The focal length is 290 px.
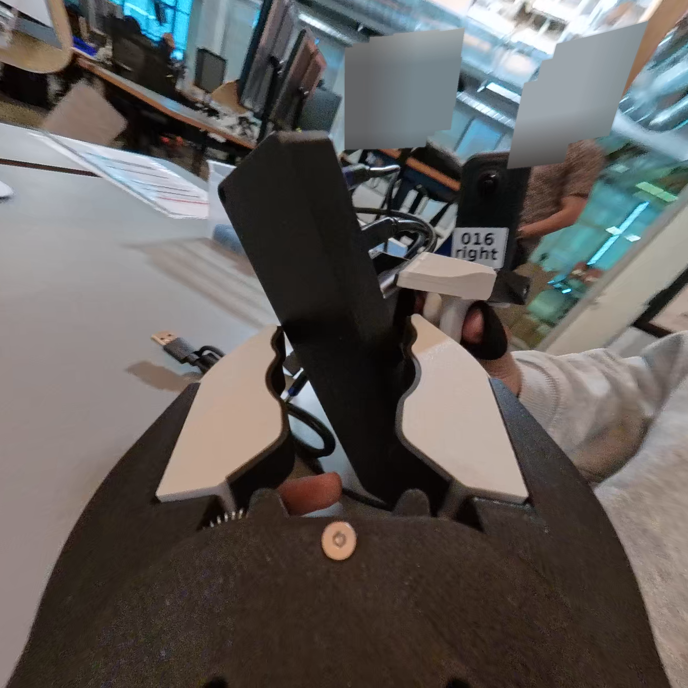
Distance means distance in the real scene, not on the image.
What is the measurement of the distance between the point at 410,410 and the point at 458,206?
0.20 m

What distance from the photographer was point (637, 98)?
2.65 m

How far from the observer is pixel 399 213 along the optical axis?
278mm

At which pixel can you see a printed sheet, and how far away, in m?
(149,178), 0.537 m

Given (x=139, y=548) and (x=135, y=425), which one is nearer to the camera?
(x=139, y=548)

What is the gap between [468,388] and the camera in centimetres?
8.9

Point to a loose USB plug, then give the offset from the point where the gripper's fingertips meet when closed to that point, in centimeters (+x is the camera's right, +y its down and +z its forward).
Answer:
[167, 339], offset (-13.9, 0.5, 8.5)

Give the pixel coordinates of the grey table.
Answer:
(93,279)

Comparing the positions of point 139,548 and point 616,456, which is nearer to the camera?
point 139,548

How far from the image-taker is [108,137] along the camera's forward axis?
79.56 inches

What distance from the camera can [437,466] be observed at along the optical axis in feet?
0.22

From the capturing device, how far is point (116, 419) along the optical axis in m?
0.17

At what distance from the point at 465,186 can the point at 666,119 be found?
424.4 centimetres

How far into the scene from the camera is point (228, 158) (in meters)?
2.79

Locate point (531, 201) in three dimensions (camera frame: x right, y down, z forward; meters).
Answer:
(1.107, -0.837, 1.700)

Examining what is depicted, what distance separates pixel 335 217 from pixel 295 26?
135.3 cm

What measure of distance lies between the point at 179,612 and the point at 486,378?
90 millimetres

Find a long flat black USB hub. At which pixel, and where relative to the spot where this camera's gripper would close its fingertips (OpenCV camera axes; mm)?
[297,242], offset (-14, -25, -50)

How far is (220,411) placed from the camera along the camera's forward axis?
0.264 ft

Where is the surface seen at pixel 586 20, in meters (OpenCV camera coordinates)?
(2.246, -2.996, 2.674)

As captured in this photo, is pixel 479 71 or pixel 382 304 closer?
pixel 382 304
